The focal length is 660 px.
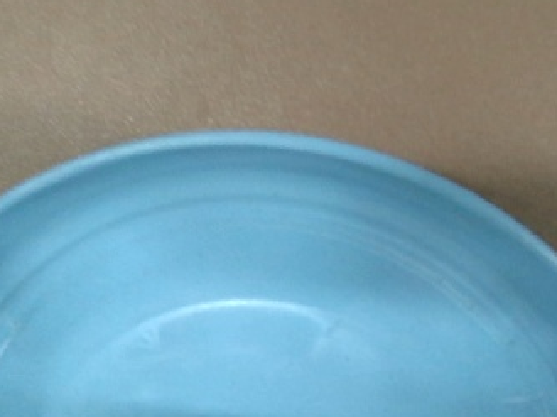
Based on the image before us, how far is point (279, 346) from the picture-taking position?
0.160m

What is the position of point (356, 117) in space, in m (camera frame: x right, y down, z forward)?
(0.019, -0.022, 0.160)

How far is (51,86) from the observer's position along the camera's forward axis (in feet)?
0.550

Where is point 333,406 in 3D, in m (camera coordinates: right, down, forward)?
(0.014, 0.049, 0.160)

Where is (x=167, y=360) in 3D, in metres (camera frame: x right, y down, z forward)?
(-0.028, 0.038, 0.163)

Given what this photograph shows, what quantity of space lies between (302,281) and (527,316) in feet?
0.172

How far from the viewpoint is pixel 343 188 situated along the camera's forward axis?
0.144 meters

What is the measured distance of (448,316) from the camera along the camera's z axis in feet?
0.503

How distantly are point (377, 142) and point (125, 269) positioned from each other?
6.9 centimetres

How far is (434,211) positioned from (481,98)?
3.6cm

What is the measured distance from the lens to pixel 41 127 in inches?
6.63

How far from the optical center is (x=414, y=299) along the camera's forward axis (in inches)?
6.07

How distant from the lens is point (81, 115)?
167mm

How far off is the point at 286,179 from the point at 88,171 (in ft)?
0.139

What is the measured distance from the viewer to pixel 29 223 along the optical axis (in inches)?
5.84

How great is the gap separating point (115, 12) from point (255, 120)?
0.043m

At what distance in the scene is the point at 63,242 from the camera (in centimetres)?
15.5

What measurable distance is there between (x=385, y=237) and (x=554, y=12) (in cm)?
6.6
